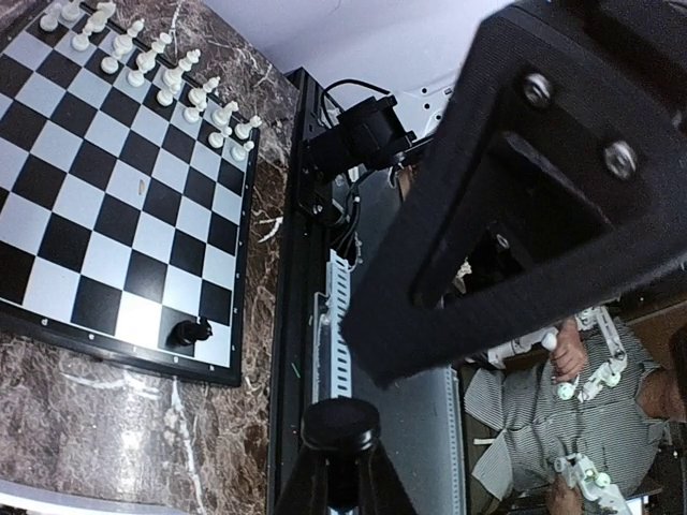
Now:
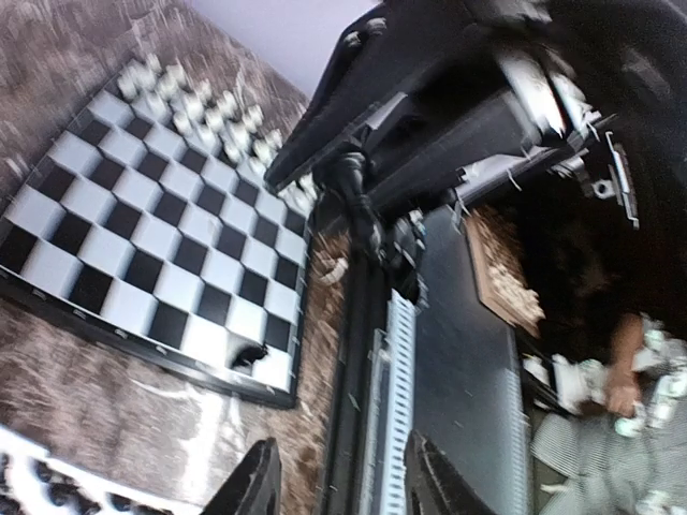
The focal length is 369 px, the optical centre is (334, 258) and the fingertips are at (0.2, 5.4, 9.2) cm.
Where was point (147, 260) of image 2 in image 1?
[73, 231]
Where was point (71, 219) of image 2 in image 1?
out of view
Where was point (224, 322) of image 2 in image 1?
[160, 297]
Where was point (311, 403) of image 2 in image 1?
[255, 378]
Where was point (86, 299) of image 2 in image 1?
[5, 287]
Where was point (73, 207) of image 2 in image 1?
out of view
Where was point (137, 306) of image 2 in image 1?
[64, 288]
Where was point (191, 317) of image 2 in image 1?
[124, 294]
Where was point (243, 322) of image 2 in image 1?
[180, 295]
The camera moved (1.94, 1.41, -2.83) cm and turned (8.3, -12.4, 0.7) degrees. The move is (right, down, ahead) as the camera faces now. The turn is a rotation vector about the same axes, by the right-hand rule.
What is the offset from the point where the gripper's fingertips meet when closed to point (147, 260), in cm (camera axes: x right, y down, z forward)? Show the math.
Same point in image 1: (73, 231)
Lens distortion: too large to triangulate
Depth by eye ≈ 25.5 cm
Right of the camera ≈ -14.1 cm
Down from the camera ≈ 0.1 cm
Offset = (right, down, depth) - fingertips = (-14.1, 0.1, 25.5) - (0.2, 5.4, 9.2) = (-14.3, -5.3, 16.3) cm
Between the fingers? no
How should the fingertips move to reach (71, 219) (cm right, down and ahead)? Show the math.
Same point in image 1: out of view, so can't triangulate
Depth by eye ≈ 22.0 cm
Right of the camera ≈ -19.1 cm
Down from the camera ≈ -2.9 cm
Offset = (right, down, depth) - fingertips = (-19.1, -2.9, 22.0) - (0.2, 5.4, 9.2) = (-19.3, -8.3, 12.8) cm
Between the fingers? no
